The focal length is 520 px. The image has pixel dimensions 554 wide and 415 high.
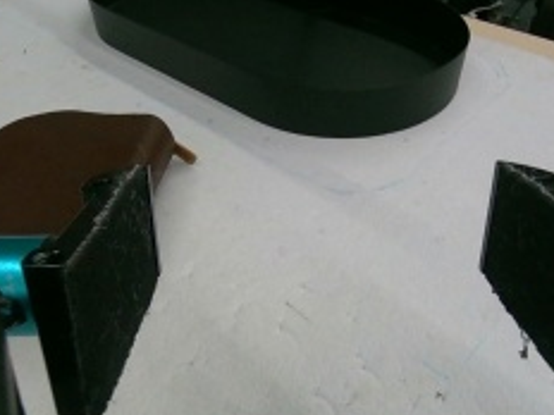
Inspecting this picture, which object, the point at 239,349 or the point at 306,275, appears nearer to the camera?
the point at 239,349

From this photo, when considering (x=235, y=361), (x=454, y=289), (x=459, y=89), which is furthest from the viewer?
(x=459, y=89)

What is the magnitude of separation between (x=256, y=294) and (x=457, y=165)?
0.421 ft

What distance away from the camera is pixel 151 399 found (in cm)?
17.3

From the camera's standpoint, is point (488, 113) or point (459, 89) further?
point (459, 89)

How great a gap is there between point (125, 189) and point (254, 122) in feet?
0.67

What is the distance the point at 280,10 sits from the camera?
416 mm

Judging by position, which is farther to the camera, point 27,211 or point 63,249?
point 27,211

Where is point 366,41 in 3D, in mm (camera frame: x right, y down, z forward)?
(63, -117, 371)

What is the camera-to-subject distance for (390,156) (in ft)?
0.89

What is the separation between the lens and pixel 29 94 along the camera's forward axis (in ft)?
1.08

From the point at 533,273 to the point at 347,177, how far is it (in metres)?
0.17

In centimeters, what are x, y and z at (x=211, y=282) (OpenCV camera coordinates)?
(-2.7, 3.1, 21.0)

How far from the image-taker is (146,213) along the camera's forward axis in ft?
0.37

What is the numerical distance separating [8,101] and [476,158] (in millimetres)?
278

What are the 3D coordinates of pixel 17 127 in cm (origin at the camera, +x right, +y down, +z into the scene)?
(-12.2, -3.8, 24.5)

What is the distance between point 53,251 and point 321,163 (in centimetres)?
20.1

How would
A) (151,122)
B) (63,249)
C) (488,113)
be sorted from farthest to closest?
(488,113)
(151,122)
(63,249)

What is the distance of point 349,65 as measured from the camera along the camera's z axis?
0.35m

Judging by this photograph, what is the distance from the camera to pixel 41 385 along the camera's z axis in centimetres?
17.8

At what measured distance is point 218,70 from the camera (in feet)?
0.98

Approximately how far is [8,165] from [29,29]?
0.23 m

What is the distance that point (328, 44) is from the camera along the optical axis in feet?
1.22
